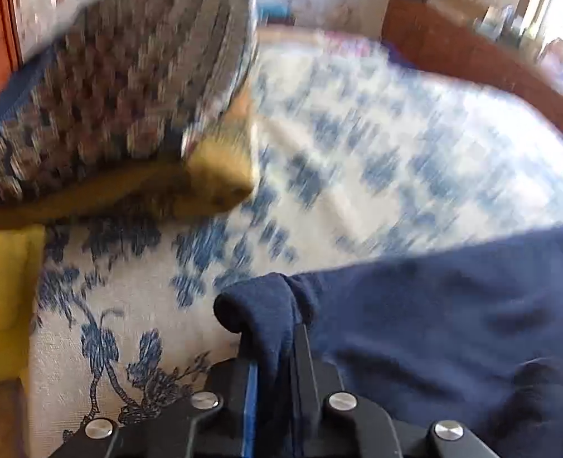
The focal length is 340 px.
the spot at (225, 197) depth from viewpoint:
17.0 centimeters
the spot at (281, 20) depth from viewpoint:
165.8 centimeters
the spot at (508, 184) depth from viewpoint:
26.9 centimeters
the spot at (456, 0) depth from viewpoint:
143.3 centimeters
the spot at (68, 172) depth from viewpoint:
12.7 centimeters
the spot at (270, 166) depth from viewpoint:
22.5 centimeters
